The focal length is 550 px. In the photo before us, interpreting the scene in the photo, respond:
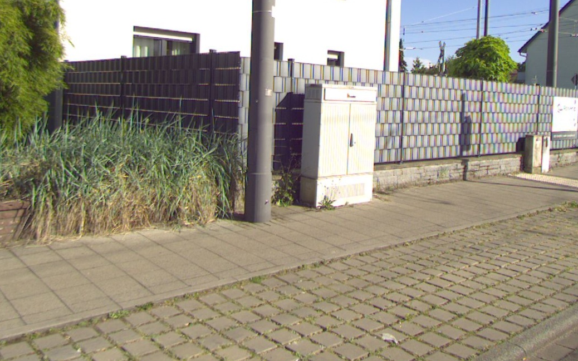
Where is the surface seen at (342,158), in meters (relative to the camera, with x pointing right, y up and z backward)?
(0.71, 0.28, -7.41)

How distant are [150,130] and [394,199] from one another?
3.53 m

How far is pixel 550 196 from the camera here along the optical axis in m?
8.92

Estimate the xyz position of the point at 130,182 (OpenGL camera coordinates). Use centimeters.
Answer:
(-161, -1, -560)

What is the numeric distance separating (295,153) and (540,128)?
24.7 ft

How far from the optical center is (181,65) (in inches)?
303

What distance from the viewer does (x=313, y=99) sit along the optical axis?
714 cm

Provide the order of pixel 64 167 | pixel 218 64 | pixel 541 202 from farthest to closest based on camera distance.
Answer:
pixel 541 202
pixel 218 64
pixel 64 167

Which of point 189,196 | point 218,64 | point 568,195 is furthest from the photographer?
point 568,195

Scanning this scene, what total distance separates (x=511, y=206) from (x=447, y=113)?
240 cm

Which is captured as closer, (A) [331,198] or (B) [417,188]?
(A) [331,198]

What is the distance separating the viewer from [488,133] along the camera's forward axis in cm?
1096

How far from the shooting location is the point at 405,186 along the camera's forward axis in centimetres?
897

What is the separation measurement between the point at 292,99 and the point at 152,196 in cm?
243

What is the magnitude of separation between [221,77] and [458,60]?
12.7m

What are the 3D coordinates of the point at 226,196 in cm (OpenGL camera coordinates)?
(-72, -17, -644)

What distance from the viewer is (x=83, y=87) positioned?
10.2m

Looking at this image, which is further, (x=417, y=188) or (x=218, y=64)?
(x=417, y=188)

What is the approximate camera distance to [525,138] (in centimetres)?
1199

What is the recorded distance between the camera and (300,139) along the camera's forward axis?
749cm

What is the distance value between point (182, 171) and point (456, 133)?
5968 mm

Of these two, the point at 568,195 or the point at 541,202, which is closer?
the point at 541,202

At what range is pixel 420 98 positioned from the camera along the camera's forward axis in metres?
9.29
